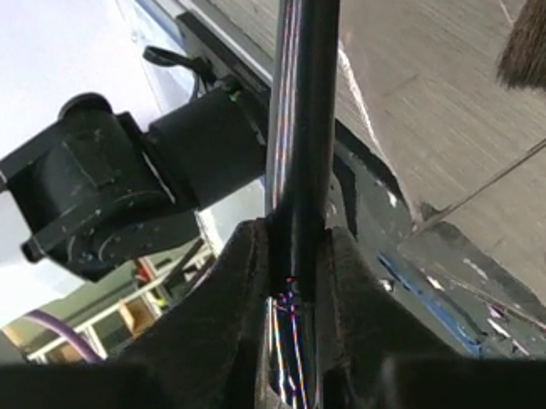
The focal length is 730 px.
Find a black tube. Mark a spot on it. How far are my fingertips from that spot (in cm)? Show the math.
Where the fingertips would meet: at (292, 236), depth ≈ 14.9 cm
Black tube: at (293, 185), depth ≈ 13.0 cm
Ahead = object depth − fingertip depth = 13.0 − 14.9 = -1.9 cm
Right of the fingertips ≈ 0.1 cm
Down from the fingertips ≈ -1.1 cm
Total distance = √(ahead² + right² + down²) = √((-1.9)² + 0.1² + (-1.1)²) = 2.2 cm
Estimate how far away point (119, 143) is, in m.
0.40
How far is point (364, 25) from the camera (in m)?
0.29
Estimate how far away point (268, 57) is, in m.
0.41
